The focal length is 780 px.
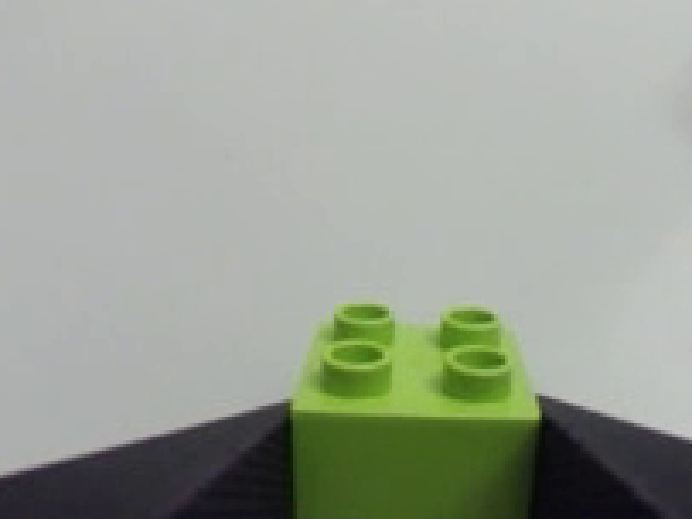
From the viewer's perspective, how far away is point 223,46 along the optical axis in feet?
0.656

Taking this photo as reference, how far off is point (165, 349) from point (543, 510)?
0.284 ft

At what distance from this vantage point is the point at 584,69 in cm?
17.2

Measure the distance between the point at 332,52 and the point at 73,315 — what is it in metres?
0.090

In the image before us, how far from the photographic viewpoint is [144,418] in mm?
142

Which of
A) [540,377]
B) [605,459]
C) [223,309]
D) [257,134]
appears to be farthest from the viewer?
[257,134]

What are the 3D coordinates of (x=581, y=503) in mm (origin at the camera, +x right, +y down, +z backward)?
(22, 24, -70)

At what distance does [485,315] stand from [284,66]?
0.332 ft

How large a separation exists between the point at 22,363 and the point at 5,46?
4.74 inches

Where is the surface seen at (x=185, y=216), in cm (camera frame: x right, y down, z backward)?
(-3.5, -0.9, -16.8)

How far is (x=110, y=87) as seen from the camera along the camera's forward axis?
7.88 inches

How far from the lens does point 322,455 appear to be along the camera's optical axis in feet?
0.323

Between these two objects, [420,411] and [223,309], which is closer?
[420,411]

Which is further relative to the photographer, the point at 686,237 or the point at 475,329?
the point at 686,237

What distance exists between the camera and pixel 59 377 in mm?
151

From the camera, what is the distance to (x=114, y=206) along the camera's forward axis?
0.174m

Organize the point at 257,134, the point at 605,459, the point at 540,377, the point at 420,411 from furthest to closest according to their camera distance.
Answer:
the point at 257,134 > the point at 540,377 > the point at 420,411 > the point at 605,459

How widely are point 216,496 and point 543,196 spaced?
0.107 m

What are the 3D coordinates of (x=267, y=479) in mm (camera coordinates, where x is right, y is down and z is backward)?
(-9, 25, -85)

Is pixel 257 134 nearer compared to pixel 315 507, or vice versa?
pixel 315 507

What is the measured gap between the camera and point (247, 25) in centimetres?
20.4

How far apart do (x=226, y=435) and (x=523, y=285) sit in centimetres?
7.7

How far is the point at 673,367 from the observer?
128mm
